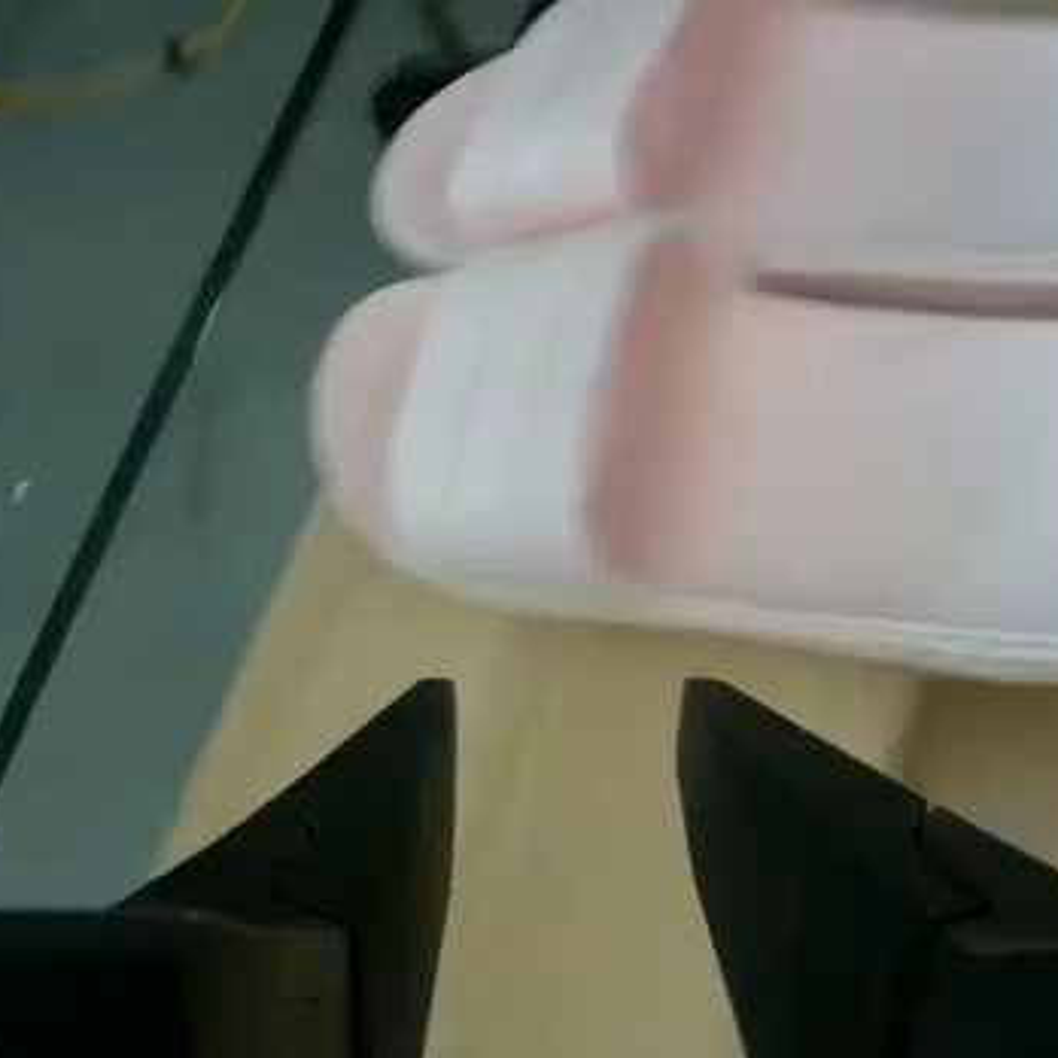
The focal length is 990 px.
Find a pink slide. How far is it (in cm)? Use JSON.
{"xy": [1001, 500], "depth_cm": 20.8}
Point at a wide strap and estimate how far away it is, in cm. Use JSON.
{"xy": [509, 393], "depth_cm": 24.3}
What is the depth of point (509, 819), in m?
0.26
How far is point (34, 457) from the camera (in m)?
2.01
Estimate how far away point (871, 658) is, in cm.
23.4
